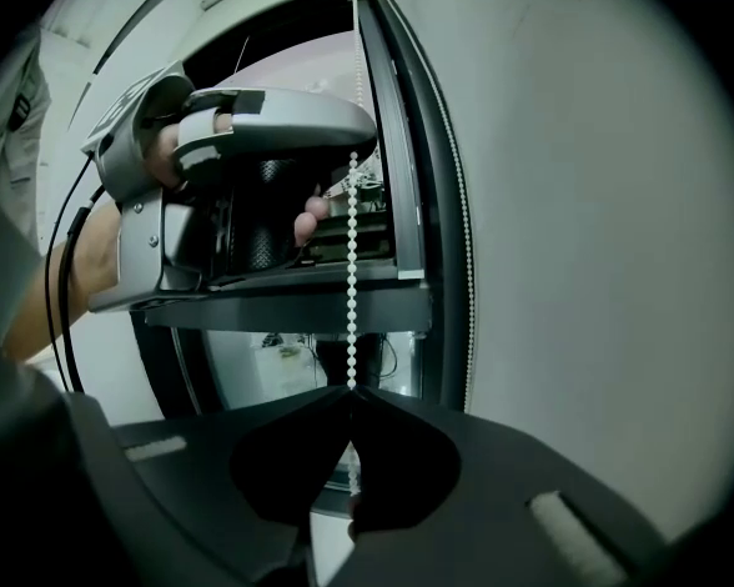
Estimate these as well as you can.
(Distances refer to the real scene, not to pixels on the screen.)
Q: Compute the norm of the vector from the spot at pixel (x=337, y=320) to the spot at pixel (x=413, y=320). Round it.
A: Around 10 cm.
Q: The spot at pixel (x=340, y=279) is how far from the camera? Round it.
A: Around 25 cm.
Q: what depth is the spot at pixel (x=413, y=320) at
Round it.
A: Around 25 cm.
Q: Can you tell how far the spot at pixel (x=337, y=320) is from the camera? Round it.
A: Around 26 cm.
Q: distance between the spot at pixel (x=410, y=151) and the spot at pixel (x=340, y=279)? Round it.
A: Around 20 cm.
